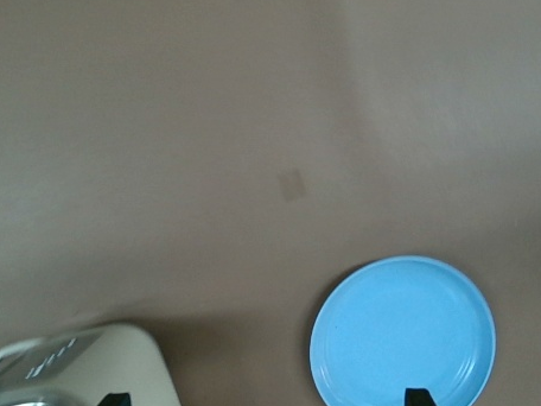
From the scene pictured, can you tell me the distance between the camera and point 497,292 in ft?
1.605

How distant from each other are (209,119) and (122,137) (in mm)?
88

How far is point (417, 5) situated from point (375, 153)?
158 millimetres

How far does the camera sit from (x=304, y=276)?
1.590 ft

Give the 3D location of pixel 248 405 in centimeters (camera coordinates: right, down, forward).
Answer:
(-2.4, 21.9, 48.9)

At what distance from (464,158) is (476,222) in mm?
71

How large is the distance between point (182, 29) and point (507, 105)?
1.141 ft

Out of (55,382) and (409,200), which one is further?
(409,200)

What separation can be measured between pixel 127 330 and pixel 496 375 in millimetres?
403

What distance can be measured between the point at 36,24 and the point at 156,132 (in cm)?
15.3

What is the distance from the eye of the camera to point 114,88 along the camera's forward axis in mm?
473

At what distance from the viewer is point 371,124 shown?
47.9cm

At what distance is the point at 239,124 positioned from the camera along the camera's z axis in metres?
0.477

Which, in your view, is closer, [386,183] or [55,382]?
[55,382]

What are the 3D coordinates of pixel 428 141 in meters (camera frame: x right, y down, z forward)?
(0.168, -0.065, 0.481)

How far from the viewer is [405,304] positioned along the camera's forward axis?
0.480 m

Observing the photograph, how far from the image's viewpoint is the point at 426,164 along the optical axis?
482 mm

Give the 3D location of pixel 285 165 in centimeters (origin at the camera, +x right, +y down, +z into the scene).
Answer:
(1.6, -3.8, 48.0)

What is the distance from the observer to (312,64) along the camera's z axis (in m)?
0.476

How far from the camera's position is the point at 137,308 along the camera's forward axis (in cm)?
48.3
